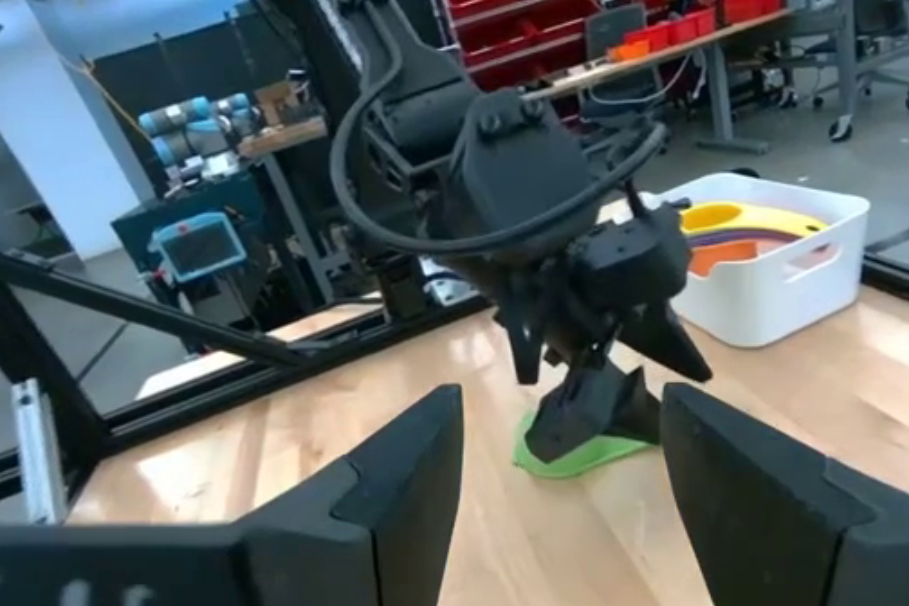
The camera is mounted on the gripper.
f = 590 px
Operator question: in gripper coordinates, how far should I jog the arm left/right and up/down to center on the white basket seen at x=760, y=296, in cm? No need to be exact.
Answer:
18 cm right; 9 cm down
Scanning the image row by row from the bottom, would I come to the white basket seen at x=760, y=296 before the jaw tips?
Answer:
no
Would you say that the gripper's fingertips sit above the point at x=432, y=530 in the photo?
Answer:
yes
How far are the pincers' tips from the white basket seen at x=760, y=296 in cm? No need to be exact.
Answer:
37 cm
